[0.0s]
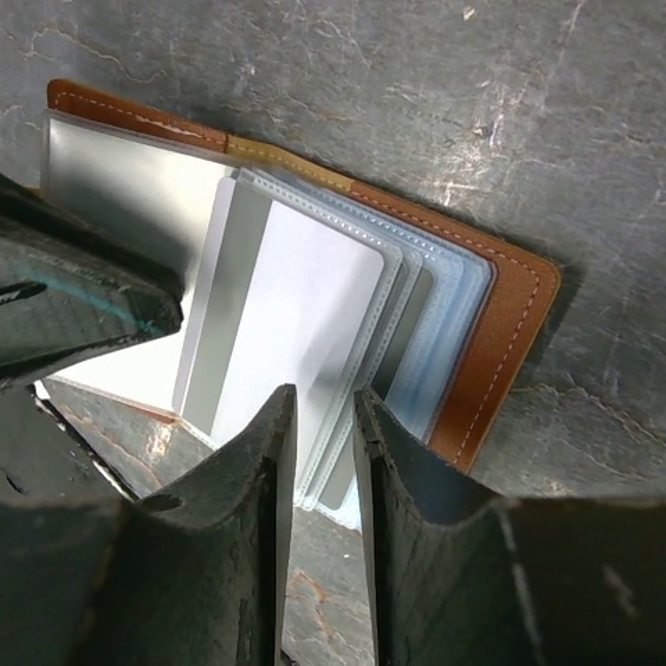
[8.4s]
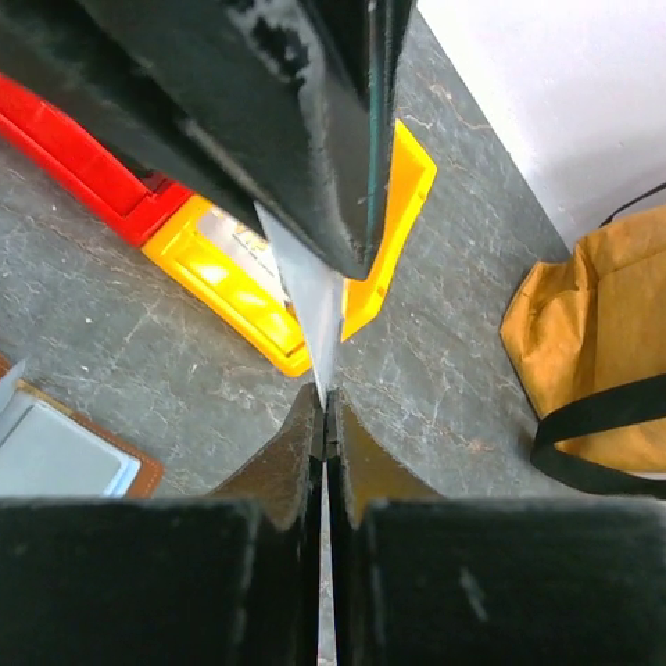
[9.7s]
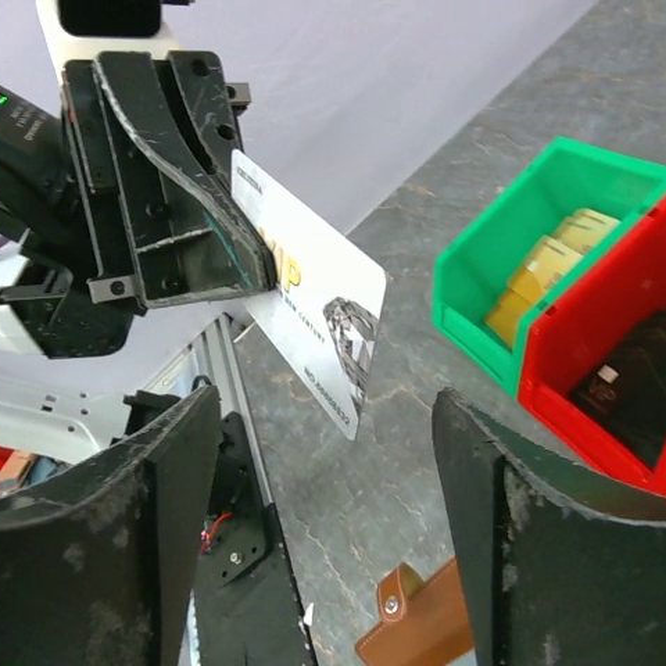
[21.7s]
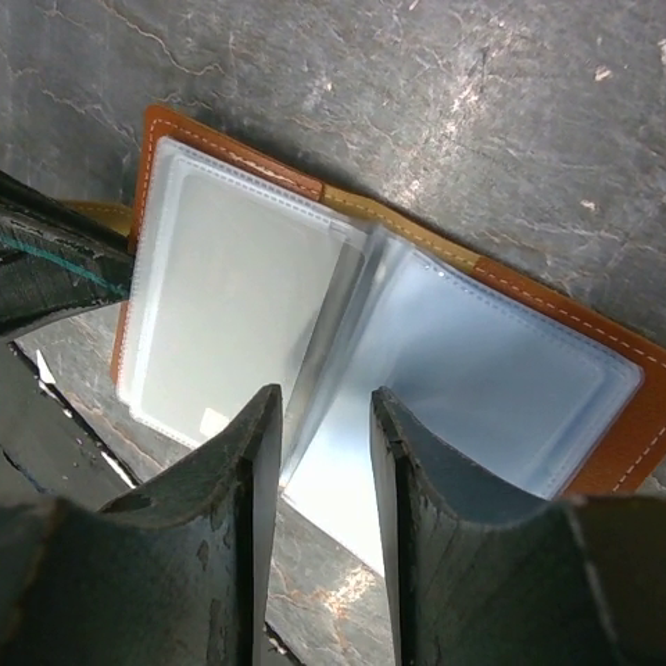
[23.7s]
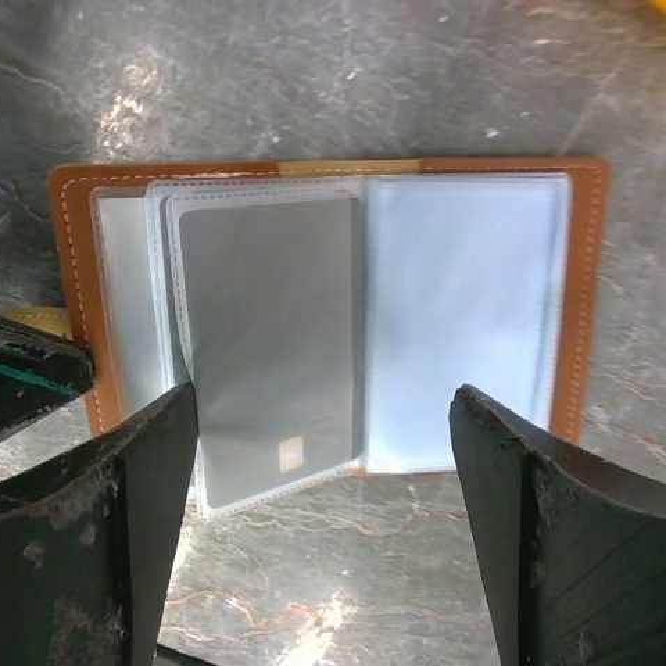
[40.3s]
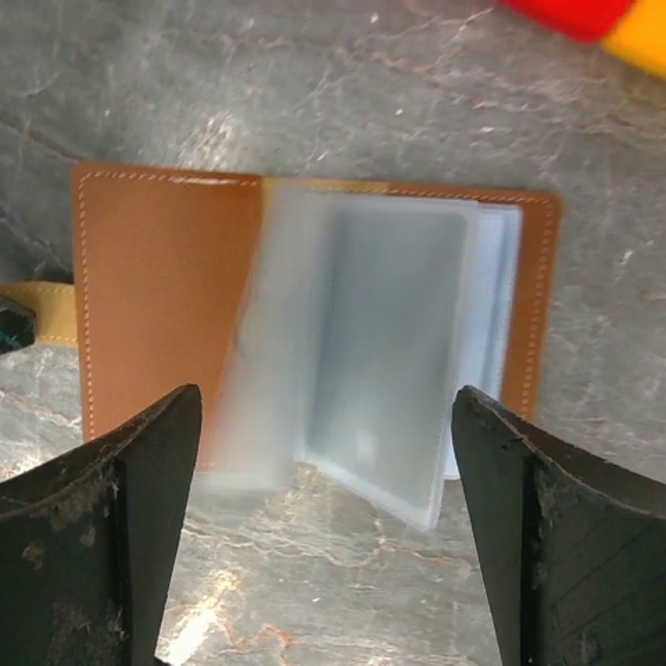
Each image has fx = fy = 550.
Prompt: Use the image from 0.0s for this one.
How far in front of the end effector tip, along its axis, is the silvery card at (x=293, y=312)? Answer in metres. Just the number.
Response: 0.020

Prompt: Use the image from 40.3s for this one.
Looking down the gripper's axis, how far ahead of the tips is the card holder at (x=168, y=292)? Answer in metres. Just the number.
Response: 0.044

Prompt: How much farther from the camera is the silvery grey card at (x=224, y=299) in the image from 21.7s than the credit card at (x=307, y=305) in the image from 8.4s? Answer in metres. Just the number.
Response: 0.050

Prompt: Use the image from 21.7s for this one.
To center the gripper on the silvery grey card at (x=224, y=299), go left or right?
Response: left

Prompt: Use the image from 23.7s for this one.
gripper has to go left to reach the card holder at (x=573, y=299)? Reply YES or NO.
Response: NO

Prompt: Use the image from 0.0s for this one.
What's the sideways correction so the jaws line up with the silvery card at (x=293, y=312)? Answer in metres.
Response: left: 0.008

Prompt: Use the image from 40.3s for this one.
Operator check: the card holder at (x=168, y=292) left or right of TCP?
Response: left

